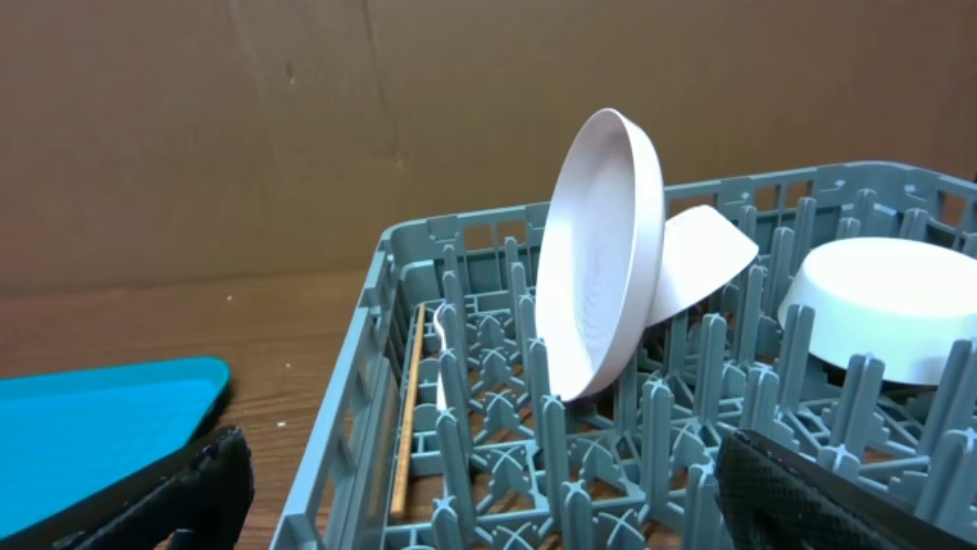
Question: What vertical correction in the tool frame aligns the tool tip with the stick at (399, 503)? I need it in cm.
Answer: 16cm down.

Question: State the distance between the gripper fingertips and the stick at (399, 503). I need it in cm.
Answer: 20cm.

